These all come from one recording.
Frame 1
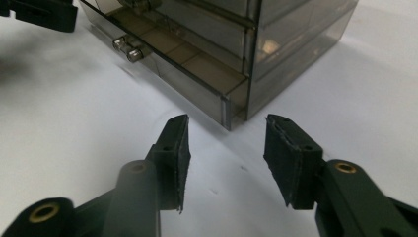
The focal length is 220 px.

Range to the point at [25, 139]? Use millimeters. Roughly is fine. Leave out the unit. 156
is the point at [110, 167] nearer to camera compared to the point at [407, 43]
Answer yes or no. yes
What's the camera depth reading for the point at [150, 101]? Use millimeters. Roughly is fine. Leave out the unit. 169
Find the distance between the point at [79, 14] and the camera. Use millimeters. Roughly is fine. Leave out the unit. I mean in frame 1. 273
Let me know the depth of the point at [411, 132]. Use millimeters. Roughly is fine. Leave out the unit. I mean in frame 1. 136
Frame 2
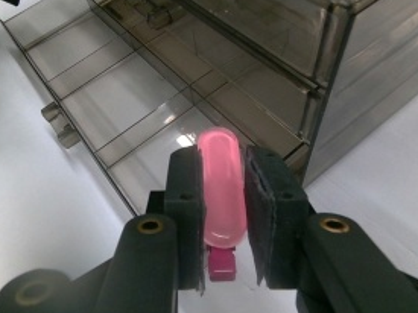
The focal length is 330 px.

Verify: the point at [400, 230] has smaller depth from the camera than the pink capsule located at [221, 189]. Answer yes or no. no
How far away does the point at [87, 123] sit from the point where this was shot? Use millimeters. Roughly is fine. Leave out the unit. 208
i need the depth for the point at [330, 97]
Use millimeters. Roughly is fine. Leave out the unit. 109
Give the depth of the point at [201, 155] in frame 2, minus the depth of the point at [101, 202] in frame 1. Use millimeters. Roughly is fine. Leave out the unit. 32
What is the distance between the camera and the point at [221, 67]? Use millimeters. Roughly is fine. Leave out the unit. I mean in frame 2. 160
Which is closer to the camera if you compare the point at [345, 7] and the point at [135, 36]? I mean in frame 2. point at [345, 7]
